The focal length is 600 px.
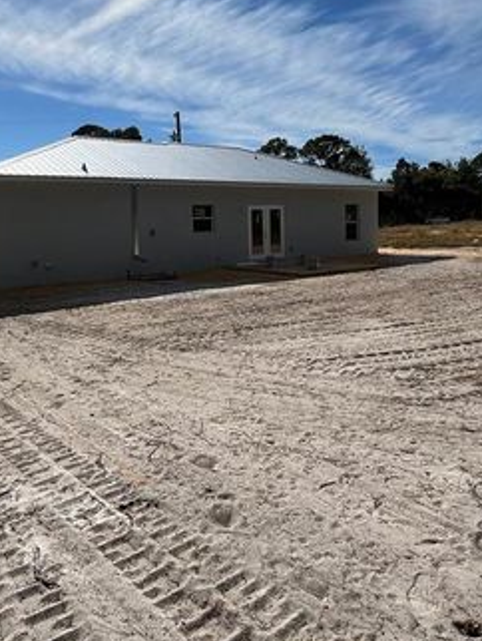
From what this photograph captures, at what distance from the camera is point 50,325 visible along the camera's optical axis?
31.0 feet

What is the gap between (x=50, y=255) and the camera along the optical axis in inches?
568

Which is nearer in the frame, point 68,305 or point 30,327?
point 30,327

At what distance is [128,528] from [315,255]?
17638 mm

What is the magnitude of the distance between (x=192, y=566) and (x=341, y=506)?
98 cm

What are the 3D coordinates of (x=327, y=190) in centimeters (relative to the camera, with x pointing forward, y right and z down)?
(2004, 291, -446)

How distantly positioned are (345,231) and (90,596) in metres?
19.6

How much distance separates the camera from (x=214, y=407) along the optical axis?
534cm

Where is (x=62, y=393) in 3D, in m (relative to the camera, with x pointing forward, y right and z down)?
(5.74, -1.72, 0.68)

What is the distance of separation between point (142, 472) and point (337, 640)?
1813mm

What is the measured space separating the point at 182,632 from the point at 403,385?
12.9 ft

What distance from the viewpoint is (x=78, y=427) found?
4.82 meters

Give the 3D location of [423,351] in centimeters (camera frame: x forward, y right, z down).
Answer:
(733, 215, 34)

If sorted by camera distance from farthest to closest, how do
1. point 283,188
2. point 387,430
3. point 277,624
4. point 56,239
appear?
1. point 283,188
2. point 56,239
3. point 387,430
4. point 277,624

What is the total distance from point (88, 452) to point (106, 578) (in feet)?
4.93

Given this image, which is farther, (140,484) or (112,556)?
(140,484)

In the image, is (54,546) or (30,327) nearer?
(54,546)

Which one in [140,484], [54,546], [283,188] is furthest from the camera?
[283,188]

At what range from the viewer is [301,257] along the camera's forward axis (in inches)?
773

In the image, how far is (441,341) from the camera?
7.85m

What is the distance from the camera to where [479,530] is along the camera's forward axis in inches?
129

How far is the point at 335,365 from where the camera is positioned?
6737 mm

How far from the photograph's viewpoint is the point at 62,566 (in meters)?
2.95
